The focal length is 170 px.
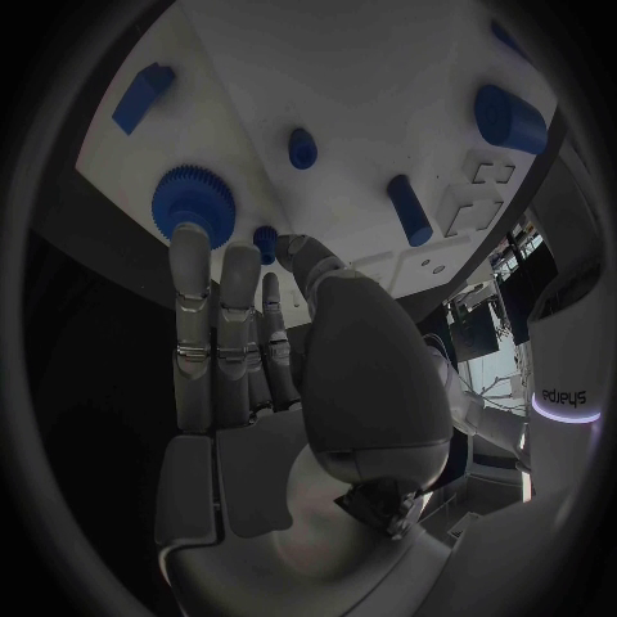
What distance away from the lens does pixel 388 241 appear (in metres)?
0.170

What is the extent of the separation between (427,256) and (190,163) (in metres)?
0.257

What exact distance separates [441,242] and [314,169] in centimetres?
19.4

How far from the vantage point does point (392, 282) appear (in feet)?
0.826

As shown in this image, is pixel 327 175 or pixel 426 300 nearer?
pixel 327 175

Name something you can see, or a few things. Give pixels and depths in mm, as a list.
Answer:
- small blue peg (266, 239): 132 mm
- blue toothed gear (194, 205): 86 mm

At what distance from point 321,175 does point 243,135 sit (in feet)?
0.160

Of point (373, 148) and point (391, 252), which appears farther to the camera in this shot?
point (391, 252)

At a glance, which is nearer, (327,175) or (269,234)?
(327,175)

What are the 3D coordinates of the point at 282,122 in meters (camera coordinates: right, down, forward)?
(-0.011, -0.069, 0.062)

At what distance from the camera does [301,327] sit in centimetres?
39.5

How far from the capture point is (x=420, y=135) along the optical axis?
0.219ft

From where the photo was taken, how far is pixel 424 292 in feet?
1.090

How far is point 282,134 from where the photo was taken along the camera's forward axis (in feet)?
0.220

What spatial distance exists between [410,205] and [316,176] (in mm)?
58

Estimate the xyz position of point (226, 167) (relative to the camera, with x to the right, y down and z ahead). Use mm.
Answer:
(-48, -69, 87)

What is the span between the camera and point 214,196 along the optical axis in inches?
3.52

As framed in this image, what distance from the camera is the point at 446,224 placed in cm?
12.7
